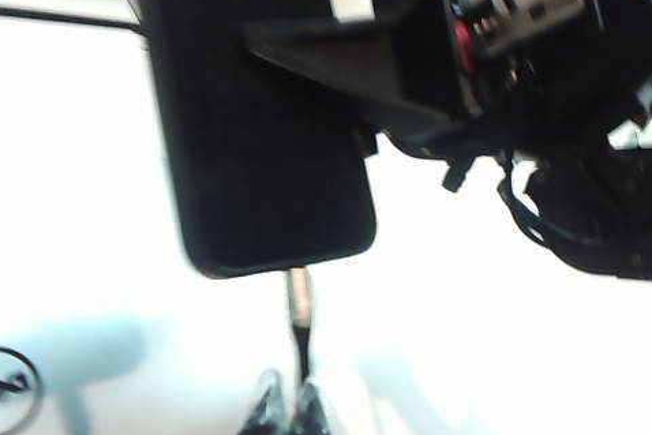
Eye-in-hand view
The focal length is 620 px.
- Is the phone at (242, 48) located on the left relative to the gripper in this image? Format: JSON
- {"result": true}
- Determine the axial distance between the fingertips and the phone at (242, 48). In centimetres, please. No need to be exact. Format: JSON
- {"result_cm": 13}
